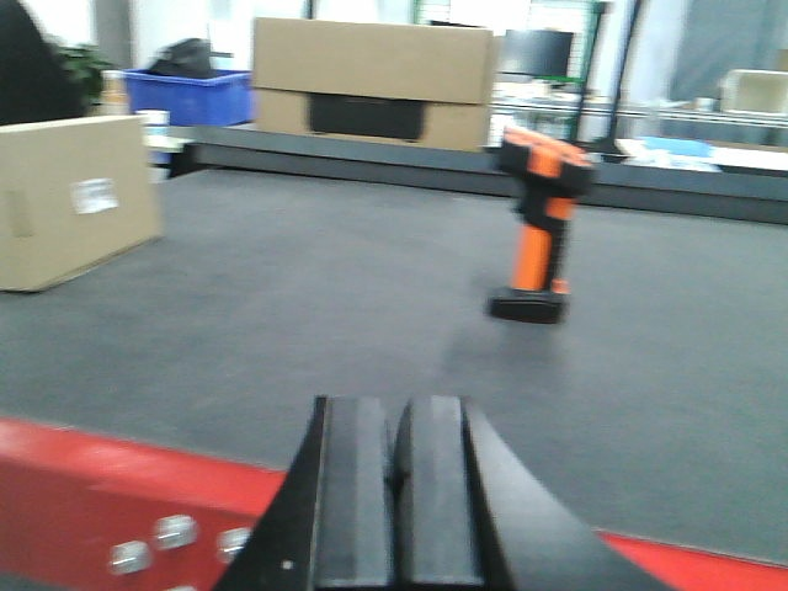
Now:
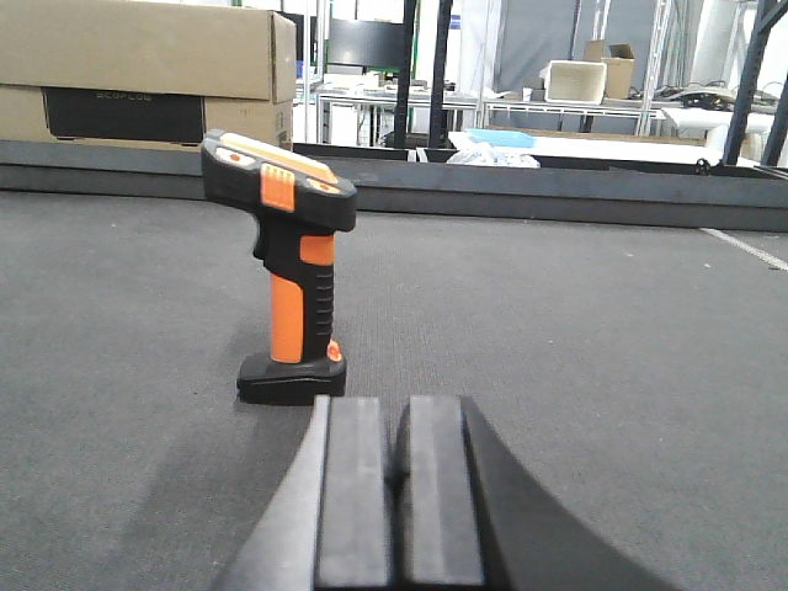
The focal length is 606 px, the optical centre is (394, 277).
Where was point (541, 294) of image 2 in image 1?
[725, 274]
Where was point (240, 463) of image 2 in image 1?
[500, 347]
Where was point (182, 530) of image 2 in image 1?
[474, 372]
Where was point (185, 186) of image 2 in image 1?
[408, 174]
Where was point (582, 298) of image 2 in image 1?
[765, 280]
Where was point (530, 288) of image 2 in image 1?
[714, 269]
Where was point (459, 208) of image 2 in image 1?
[643, 204]
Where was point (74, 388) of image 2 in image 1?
[376, 296]
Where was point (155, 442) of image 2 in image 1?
[440, 329]
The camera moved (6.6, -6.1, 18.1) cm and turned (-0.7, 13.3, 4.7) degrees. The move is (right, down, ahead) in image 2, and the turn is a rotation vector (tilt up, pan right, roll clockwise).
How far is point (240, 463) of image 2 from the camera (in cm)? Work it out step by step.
Match in image 1: (500, 347)
Lens distortion: small
With the camera's turn undone = (500, 347) rotated by (0.7, -13.3, -4.7) degrees = (363, 335)
Disparity in y = 335 - 463 = -128 px
Pixels from centre = 335 - 277 = 58 px
Depth = (focal length · move down - pixels from centre · move ahead) / disparity = (606 · (-6.1) - 58 · 18.1) / (-128) = (-3696.6 - 1049.8) / (-128) = -4746.4 / (-128) = 37.1 cm
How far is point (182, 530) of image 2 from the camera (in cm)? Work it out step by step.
Match in image 1: (474, 372)
Lens distortion: small
With the camera's turn undone = (474, 372) rotated by (0.7, -13.3, -4.7) degrees = (340, 363)
Disparity in y = 363 - 530 = -167 px
Pixels from centre = 363 - 277 = 86 px
Depth = (focal length · move down - pixels from centre · move ahead) / disparity = (606 · (-6.1) - 86 · 18.1) / (-167) = (-3696.6 - 1556.6) / (-167) = -5253.2 / (-167) = 31.5 cm
